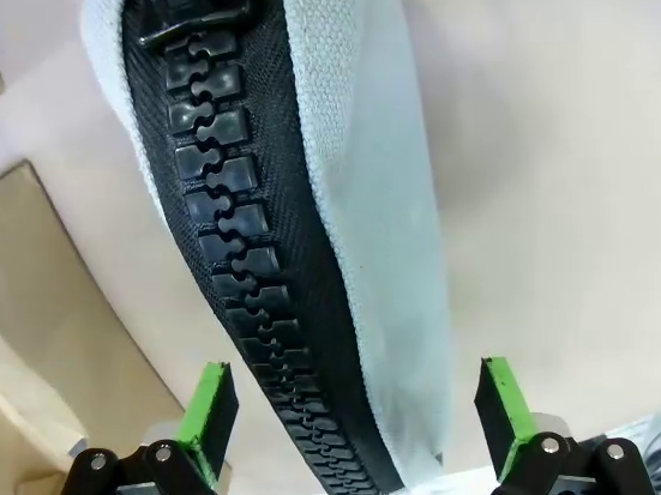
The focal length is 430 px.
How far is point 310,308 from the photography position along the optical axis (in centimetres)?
8.2

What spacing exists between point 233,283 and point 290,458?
0.229 metres

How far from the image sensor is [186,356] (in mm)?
220

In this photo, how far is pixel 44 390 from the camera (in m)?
0.143

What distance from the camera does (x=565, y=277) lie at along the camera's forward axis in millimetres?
189

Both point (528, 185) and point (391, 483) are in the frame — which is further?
point (528, 185)

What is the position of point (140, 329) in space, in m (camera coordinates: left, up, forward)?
(0.099, -0.042, 0.212)

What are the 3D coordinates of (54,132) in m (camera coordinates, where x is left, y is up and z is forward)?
(0.120, 0.051, 0.160)

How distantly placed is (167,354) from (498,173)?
0.613 feet

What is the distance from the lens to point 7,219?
147mm

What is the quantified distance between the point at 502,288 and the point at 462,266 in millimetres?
25

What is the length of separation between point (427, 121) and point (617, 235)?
0.109 m

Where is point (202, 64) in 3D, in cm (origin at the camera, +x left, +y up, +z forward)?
(2.1, 3.0, 6.5)

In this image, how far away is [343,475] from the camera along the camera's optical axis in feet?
0.389

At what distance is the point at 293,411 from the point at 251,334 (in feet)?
0.086

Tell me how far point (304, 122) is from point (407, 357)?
3.07 inches

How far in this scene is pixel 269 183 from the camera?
7.1 cm

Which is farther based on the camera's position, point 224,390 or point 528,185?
point 528,185

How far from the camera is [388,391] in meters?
0.107

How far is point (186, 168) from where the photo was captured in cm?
7.0

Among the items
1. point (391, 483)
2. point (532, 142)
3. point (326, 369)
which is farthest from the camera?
point (532, 142)

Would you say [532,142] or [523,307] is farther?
[523,307]

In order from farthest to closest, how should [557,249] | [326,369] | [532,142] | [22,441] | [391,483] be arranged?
[22,441] → [557,249] → [532,142] → [391,483] → [326,369]
